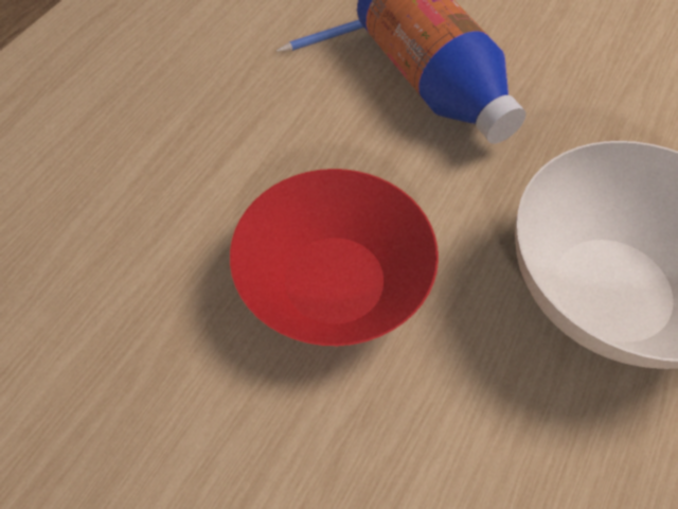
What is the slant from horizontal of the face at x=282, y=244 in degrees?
50
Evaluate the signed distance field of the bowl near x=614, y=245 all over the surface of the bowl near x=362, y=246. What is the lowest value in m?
0.043
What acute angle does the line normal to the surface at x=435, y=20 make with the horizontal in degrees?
75
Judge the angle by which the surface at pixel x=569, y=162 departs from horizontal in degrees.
78
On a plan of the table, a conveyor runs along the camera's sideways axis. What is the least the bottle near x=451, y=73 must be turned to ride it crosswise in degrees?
28
